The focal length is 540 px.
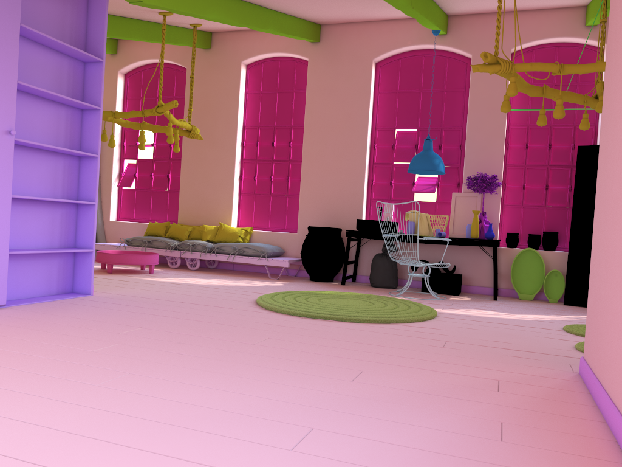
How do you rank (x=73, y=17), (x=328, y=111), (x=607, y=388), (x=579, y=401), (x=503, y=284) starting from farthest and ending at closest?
1. (x=328, y=111)
2. (x=503, y=284)
3. (x=73, y=17)
4. (x=579, y=401)
5. (x=607, y=388)

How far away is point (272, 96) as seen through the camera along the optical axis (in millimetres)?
9317

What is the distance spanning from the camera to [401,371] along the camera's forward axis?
10.6 ft

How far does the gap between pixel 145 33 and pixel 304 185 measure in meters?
3.28

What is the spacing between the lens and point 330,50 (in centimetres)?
873

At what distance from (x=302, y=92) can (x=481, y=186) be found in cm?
349

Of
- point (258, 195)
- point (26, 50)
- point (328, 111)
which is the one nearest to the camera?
point (26, 50)

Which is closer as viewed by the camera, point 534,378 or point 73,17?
point 534,378

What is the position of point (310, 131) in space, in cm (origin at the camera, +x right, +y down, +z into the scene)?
(-1, -177, 885)

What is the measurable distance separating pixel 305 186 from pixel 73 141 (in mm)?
4197

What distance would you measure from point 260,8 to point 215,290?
353cm

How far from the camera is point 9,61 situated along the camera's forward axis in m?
4.32

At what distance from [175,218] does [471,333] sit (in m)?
6.69

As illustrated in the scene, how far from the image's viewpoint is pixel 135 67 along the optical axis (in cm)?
1023

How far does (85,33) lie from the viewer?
5402 mm

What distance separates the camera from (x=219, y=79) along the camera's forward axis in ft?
30.9

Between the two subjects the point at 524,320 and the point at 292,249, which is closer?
the point at 524,320

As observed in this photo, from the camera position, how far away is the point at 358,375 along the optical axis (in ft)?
10.1

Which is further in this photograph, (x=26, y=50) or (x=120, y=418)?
(x=26, y=50)

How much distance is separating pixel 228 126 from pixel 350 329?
230 inches

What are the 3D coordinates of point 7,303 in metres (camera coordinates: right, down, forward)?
(-2.61, 0.54, 4.63)

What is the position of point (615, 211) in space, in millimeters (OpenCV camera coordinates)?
(1562, -143, 2768)

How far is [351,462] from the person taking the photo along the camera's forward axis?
193 centimetres
